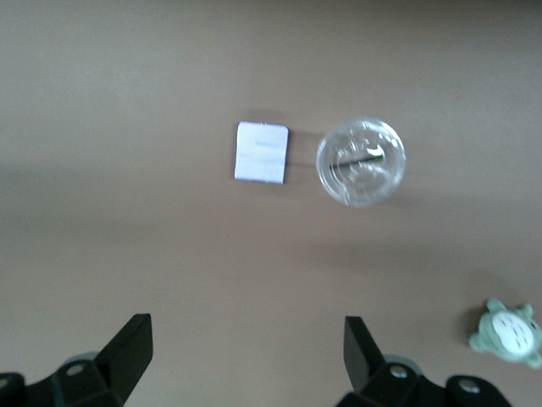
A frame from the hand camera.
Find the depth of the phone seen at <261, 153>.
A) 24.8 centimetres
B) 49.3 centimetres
B

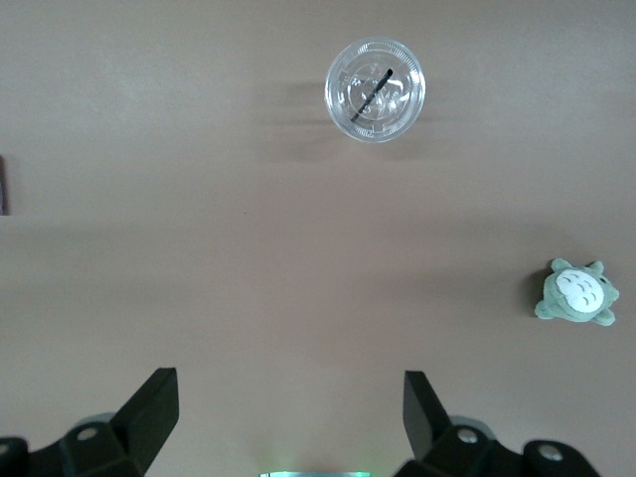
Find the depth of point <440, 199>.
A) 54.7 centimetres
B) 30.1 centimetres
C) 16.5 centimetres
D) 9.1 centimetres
A

